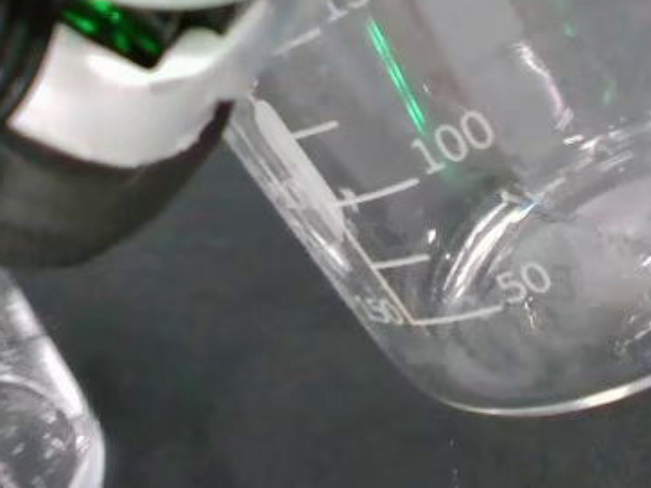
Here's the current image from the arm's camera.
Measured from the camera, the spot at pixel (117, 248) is 0.31 m away.
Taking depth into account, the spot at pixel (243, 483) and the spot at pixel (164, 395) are 0.03 m apart.
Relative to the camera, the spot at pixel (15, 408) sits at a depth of 0.27 m.
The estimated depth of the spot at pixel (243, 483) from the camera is 0.26 m.
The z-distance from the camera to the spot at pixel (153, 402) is 0.28 m.
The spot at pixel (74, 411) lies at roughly 0.27 m from the camera.
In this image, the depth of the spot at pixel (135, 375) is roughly 0.28 m.
